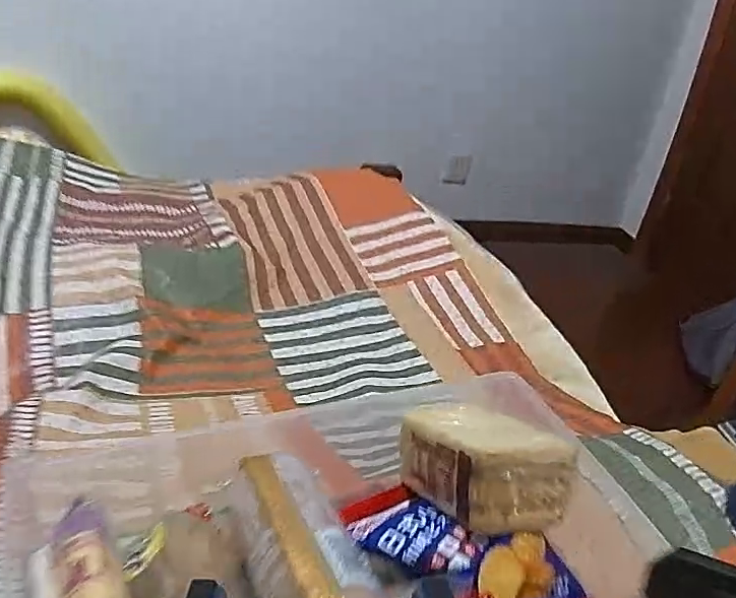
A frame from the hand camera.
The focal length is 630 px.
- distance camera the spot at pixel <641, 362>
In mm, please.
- It's about 1691 mm away.
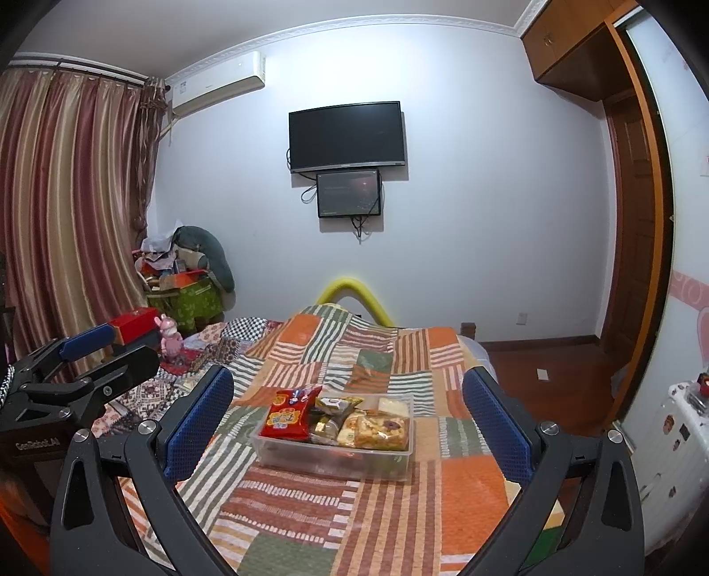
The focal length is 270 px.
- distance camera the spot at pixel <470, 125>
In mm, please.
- It's about 1398 mm away.
